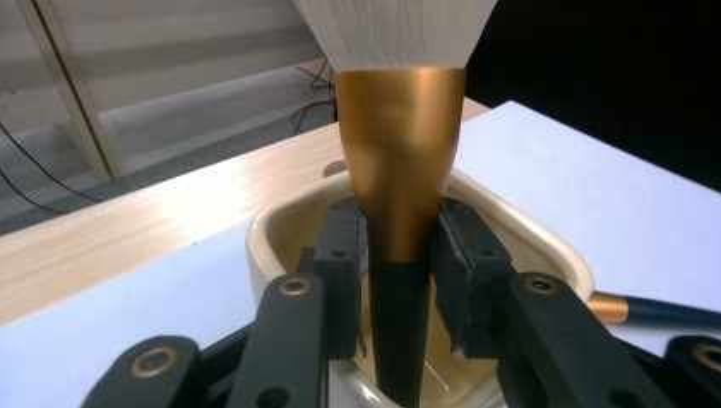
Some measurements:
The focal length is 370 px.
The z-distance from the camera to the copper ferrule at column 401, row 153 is 0.075 m.
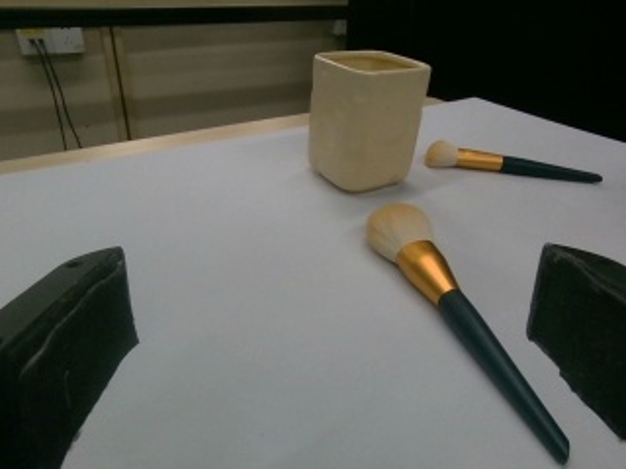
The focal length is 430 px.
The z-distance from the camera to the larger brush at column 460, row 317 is 0.243 m.
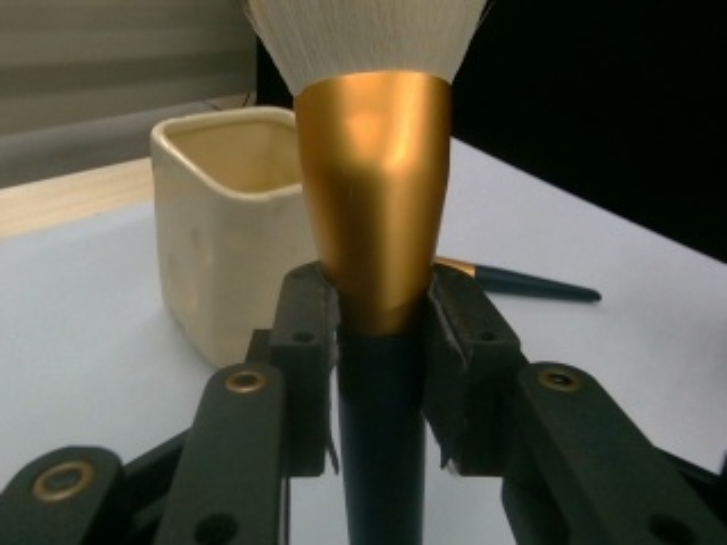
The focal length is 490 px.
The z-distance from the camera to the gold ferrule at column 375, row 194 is 0.071 m.
